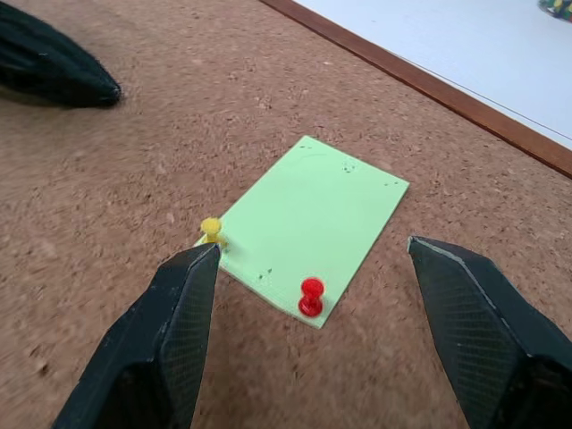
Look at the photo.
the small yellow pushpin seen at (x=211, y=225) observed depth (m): 0.115
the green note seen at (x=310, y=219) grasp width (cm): 5.1
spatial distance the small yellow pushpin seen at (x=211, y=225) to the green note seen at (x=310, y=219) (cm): 3.9
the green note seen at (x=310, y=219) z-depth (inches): 5.3
